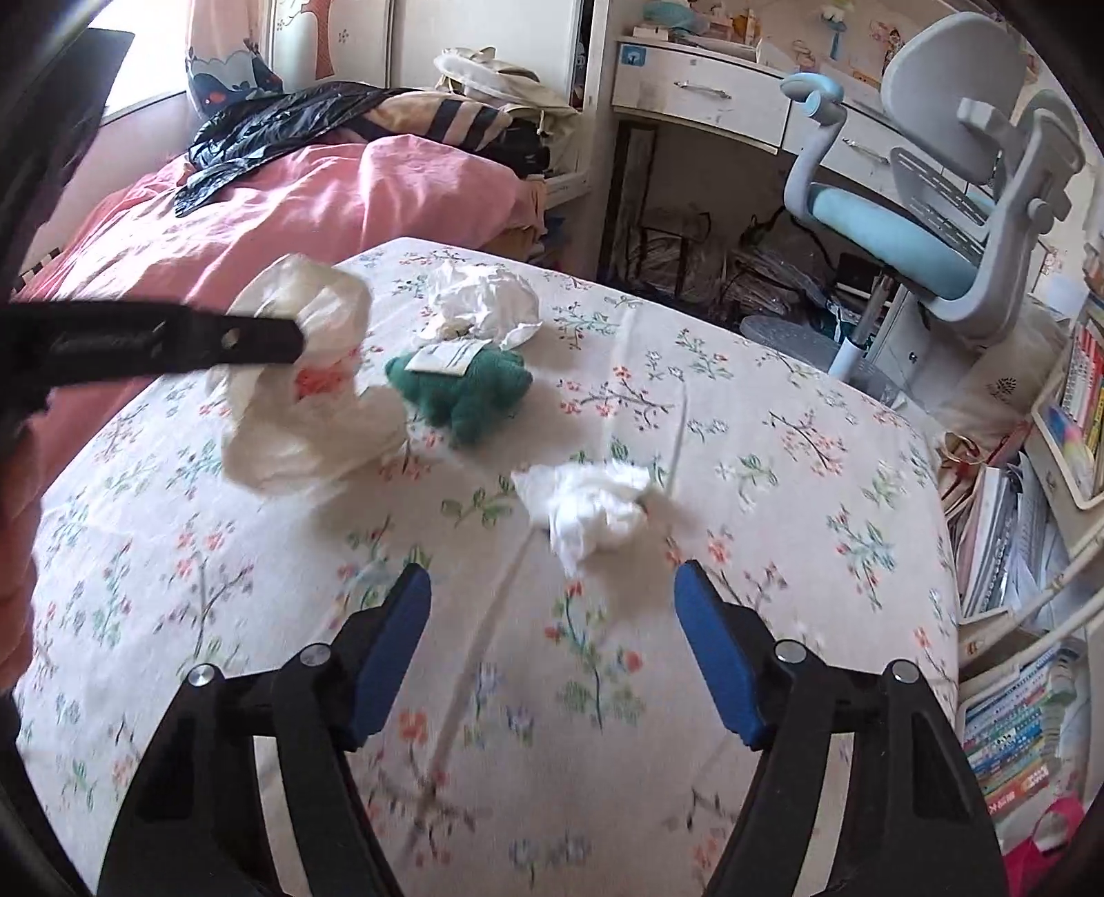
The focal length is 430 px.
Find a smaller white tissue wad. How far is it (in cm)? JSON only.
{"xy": [588, 509], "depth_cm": 14.5}
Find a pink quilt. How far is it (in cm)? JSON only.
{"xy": [328, 203], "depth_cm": 33.9}
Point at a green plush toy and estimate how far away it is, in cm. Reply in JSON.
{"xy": [477, 400], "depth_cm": 17.5}
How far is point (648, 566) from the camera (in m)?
0.15
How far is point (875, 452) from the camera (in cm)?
20.4
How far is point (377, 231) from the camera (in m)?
0.36
